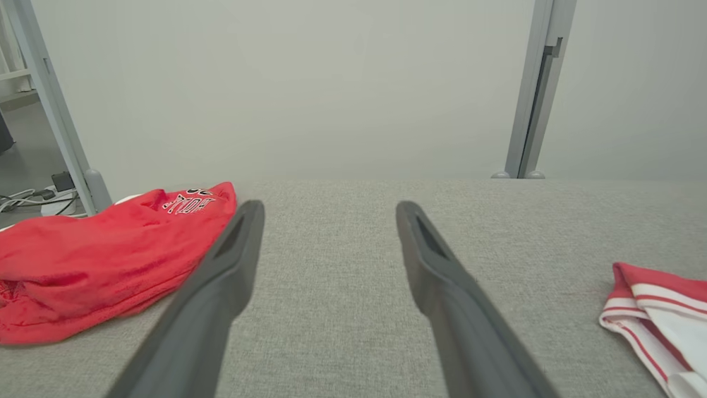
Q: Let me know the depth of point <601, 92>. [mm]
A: Somewhere near 637 millimetres.
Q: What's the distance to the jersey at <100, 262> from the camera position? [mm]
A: Its depth is about 251 millimetres.
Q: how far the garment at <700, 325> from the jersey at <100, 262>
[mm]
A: roughly 405 millimetres
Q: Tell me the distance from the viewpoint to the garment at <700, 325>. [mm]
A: About 207 millimetres.
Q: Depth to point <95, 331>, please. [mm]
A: 242 millimetres.
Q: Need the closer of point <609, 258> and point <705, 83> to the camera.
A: Point <609, 258>, it seems.
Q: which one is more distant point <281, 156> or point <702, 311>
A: Point <281, 156>, I'd say.
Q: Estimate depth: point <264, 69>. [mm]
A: Around 663 millimetres.
